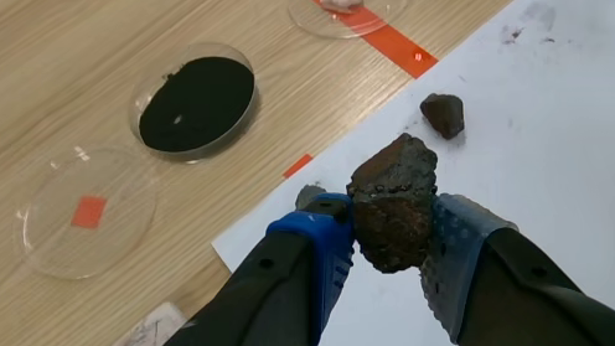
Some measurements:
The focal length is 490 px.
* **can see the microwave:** 0
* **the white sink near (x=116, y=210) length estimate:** not in frame
* **the mineral near (x=393, y=197) grip opening:** 2.0cm
